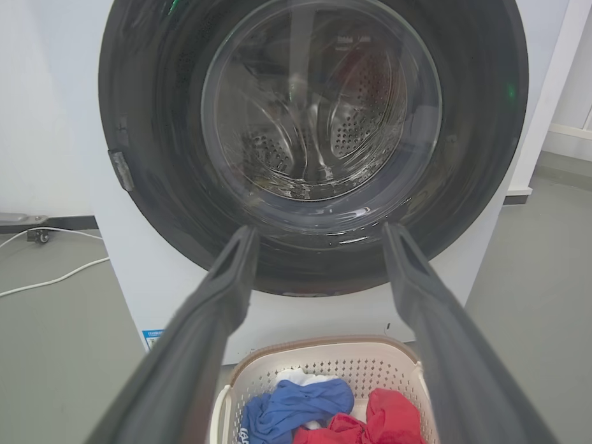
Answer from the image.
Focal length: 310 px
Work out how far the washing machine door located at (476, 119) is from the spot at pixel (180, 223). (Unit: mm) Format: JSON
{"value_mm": 400}

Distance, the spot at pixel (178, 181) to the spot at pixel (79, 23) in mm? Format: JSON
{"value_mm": 185}

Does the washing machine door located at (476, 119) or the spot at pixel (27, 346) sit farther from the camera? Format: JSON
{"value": "spot at pixel (27, 346)"}

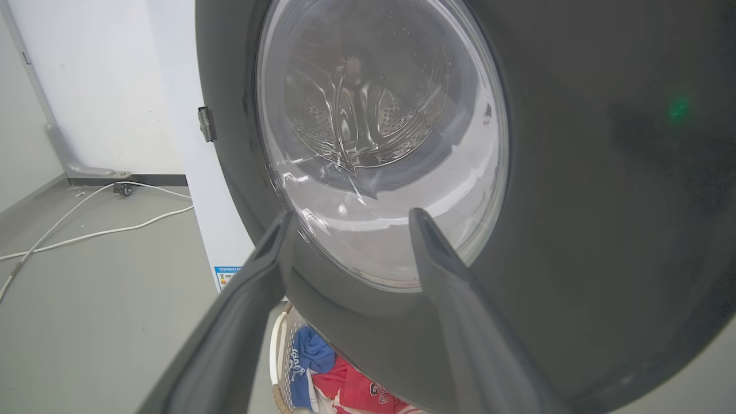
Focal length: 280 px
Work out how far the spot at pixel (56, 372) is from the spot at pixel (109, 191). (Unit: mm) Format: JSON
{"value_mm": 727}

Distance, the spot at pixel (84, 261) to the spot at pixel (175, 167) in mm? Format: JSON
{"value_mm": 425}

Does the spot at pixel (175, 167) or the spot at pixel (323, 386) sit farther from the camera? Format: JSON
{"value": "spot at pixel (175, 167)"}

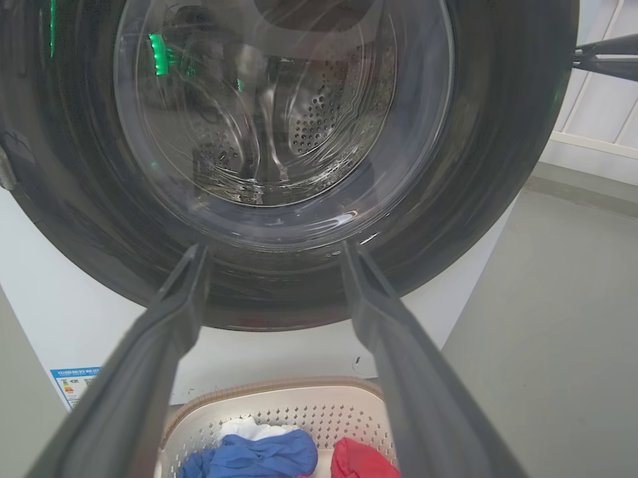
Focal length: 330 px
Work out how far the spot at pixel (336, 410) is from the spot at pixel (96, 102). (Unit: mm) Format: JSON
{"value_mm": 462}

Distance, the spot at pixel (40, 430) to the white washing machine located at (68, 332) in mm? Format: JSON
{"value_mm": 240}

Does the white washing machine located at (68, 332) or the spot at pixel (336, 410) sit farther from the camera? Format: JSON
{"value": "spot at pixel (336, 410)"}

